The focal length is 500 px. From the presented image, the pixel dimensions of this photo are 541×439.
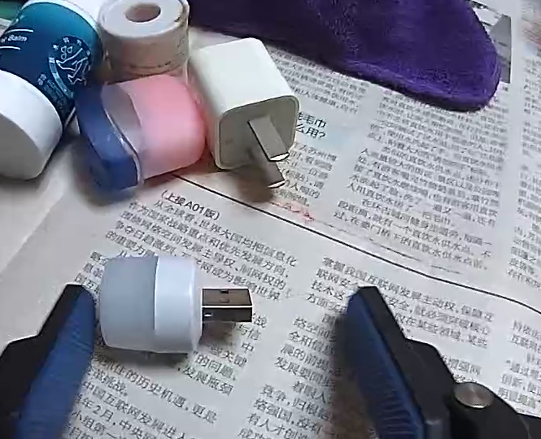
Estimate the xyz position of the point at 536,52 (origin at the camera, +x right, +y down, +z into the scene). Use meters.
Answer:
(0.126, -0.074, 0.202)

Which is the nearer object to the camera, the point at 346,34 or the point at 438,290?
the point at 438,290

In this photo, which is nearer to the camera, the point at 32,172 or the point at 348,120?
the point at 32,172

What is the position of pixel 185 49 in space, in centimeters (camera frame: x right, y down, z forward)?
(-2.8, -5.5, 15.6)

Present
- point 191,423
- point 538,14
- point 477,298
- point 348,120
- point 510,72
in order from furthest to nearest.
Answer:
point 538,14 > point 510,72 > point 348,120 > point 477,298 > point 191,423

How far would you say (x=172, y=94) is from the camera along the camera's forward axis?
14.3cm

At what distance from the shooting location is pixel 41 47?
0.13 meters

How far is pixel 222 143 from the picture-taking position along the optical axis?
0.458 feet

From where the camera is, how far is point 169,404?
0.11 metres

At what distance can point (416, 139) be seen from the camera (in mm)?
165

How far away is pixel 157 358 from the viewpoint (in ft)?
0.39

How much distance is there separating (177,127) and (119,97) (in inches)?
0.81

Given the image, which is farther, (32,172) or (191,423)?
(32,172)

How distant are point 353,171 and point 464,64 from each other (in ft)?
0.22

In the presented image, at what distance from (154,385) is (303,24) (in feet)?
0.44

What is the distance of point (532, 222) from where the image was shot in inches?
5.84

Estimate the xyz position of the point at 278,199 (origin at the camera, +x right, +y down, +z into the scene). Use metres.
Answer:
(0.002, -0.006, 0.147)

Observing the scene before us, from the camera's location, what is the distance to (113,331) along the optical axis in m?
0.11

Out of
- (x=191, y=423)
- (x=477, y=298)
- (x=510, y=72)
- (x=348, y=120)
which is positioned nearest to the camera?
(x=191, y=423)

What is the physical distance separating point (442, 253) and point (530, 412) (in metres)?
0.05

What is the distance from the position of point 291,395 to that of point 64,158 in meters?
0.10

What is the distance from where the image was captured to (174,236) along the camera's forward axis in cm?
13.8

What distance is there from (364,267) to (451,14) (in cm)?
10.4
